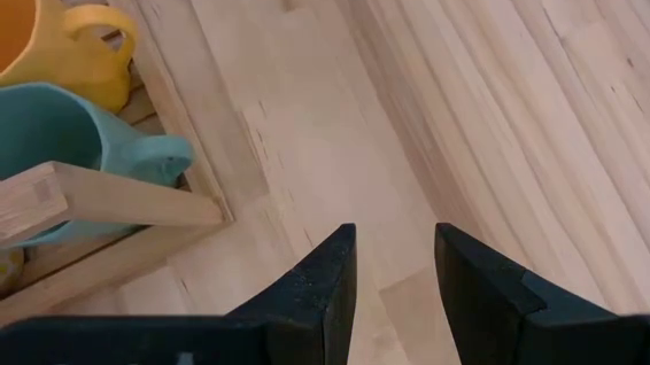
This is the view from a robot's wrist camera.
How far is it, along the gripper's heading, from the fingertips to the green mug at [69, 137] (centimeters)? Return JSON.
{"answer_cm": 13.4}
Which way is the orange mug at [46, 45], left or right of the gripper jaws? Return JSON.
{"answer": "left"}
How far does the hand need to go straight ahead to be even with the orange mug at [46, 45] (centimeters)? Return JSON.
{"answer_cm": 13.0}
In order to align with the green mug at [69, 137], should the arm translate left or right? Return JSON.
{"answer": "left"}
